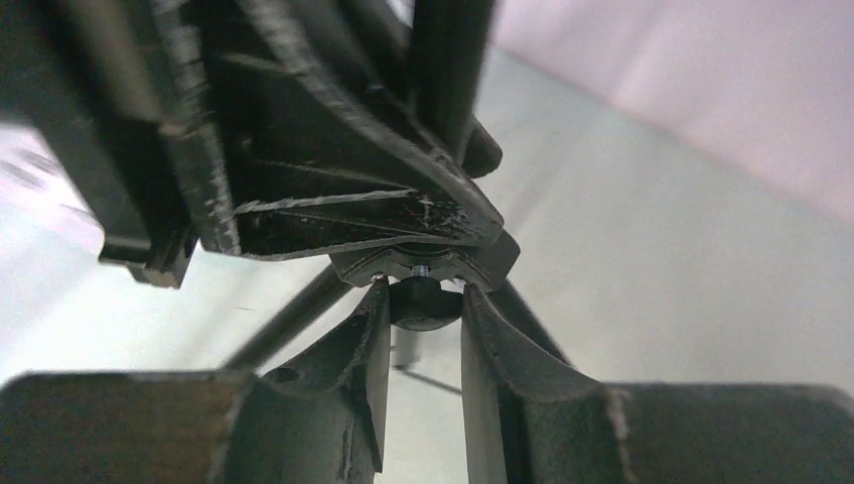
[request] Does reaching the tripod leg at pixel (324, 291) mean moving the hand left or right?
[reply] left
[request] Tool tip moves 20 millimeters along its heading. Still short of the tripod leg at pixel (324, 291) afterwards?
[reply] nope
